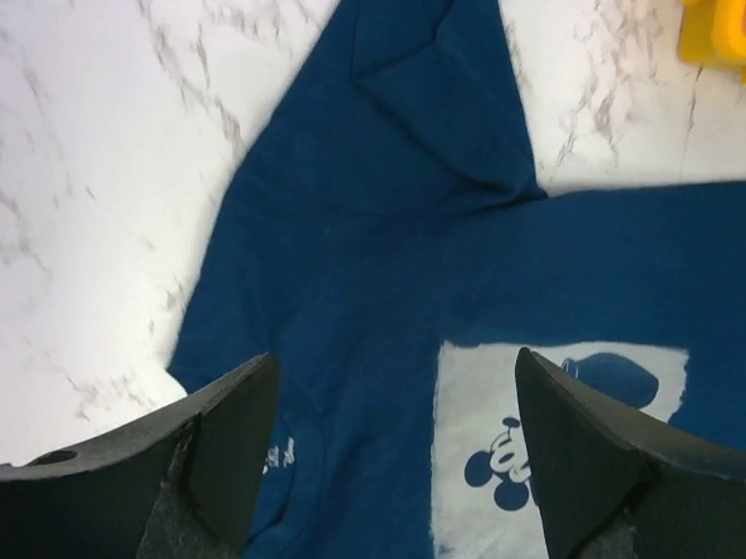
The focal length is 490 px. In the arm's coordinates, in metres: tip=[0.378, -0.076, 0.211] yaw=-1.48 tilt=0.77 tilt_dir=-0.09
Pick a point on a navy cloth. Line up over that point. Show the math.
Navy cloth: at (388, 233)
Spot straight below the gripper: (351, 296)
Gap right in the image ≈ 0.026 m
Gap up in the image ≈ 0.043 m
Image right, in the arm's axes = (cos(yaw), sin(yaw)) = (cos(-1.48), sin(-1.48)) = (0.091, -0.996)
Image up, in the arm's axes = (-sin(yaw), cos(yaw)) = (0.996, 0.091)
Move = gap right · image right + gap up · image up = 0.026 · (0.091, -0.996) + 0.043 · (0.996, 0.091) = (0.045, -0.022) m
New position = tip + move = (0.378, -0.076) + (0.045, -0.022) = (0.423, -0.098) m
Distance to move = √(0.045² + (-0.022)²) = 0.050 m
Lined up before the move (within 0.02 m)? 0.050 ≥ 0.02, so no
